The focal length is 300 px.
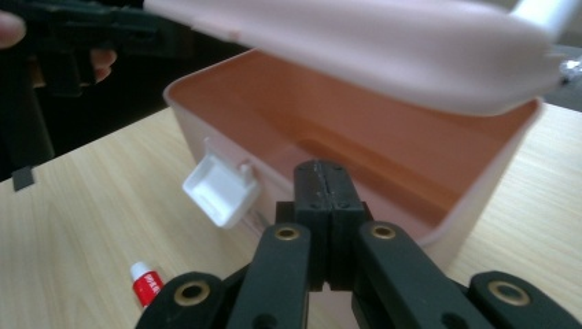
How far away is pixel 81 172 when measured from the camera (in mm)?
365

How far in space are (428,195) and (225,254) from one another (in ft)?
0.637

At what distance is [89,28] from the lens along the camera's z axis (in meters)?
0.169

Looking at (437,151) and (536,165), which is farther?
(536,165)

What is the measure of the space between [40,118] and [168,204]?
0.141m

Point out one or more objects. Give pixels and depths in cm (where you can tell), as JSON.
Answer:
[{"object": "white latch", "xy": [221, 188], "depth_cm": 16.6}, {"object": "raised lid", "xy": [357, 41]}, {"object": "tube", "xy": [146, 284], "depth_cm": 22.3}]

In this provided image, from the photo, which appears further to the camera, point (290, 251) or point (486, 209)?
point (486, 209)

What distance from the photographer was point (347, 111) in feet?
1.012

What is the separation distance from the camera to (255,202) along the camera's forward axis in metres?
0.186

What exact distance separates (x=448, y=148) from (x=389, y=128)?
2.24 inches

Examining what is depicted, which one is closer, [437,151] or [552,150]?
[437,151]

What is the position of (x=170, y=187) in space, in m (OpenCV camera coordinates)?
(-0.132, 0.025, 0.329)

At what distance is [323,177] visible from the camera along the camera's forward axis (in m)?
0.094

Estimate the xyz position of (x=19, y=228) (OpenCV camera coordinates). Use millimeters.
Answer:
(-279, 66, 306)

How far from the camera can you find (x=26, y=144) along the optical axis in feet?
0.645

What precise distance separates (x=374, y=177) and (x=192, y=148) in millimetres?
181

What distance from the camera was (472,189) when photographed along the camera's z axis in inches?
4.11

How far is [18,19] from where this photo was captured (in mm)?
160
